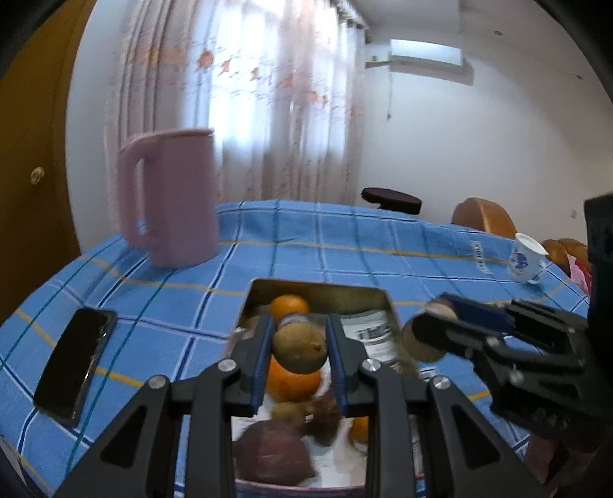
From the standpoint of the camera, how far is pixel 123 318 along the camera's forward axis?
0.710 ft

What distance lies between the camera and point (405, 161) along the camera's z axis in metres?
2.21

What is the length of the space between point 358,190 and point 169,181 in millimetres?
2519

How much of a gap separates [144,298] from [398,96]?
110.40 inches

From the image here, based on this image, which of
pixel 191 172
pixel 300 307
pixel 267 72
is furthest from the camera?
pixel 267 72

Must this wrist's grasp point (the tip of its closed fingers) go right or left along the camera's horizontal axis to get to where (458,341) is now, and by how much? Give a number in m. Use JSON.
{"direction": "right", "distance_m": 0.077}

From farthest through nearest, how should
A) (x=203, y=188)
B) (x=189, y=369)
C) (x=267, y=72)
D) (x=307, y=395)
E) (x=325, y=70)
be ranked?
1. (x=325, y=70)
2. (x=267, y=72)
3. (x=203, y=188)
4. (x=189, y=369)
5. (x=307, y=395)

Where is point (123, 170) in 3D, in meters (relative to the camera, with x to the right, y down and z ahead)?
(-0.218, -0.114, 0.214)

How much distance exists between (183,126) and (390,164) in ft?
7.19

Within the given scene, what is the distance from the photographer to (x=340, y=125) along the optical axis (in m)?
1.88

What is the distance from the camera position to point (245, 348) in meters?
0.09

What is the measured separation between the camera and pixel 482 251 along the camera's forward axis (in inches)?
17.08

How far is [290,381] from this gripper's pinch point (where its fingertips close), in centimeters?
5.4

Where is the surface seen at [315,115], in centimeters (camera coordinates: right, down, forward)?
(11.5, -110.4, 151.6)

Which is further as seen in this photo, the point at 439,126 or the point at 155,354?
the point at 439,126

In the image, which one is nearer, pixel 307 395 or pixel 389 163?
pixel 307 395

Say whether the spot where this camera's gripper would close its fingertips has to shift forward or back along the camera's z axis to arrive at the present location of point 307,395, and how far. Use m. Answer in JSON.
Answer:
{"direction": "forward", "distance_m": 0.020}

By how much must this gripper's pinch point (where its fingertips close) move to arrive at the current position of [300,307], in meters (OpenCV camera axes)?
(0.001, 0.010, 0.100)

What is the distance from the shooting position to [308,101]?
1385 mm

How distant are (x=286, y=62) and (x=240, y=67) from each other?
342mm

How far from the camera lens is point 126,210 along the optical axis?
0.24m

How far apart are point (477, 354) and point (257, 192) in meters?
1.38

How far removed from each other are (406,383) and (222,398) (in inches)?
2.52

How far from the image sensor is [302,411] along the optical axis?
139 millimetres

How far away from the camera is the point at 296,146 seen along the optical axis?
56.43 inches

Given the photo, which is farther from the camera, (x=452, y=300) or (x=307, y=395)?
(x=307, y=395)

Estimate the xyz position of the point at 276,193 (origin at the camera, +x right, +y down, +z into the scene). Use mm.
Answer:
(-145, -431, 1430)
